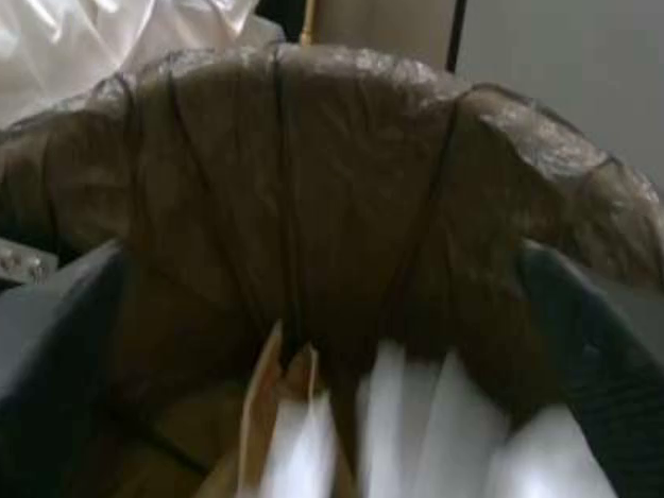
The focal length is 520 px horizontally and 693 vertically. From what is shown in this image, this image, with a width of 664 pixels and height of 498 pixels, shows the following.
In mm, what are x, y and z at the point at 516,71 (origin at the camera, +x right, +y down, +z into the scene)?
(322, -235, 947)

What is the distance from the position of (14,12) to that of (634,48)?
35.51 inches

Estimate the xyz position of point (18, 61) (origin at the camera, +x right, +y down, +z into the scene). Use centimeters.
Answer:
(-41.9, -18.9, 64.6)

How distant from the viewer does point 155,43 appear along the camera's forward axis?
0.869 metres

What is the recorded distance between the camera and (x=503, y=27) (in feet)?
3.125

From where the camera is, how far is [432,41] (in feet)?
3.401

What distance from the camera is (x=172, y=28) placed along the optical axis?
901mm

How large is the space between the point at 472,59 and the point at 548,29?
5.30 inches

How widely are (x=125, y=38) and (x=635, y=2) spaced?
2.539ft

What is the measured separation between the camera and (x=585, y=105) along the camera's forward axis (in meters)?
0.887

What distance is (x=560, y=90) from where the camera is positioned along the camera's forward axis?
908 mm

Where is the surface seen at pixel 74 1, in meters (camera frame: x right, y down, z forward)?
(-0.359, -0.260, 0.682)

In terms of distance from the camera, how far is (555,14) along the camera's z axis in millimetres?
901

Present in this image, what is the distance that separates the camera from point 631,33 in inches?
32.99

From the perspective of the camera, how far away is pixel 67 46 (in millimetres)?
684
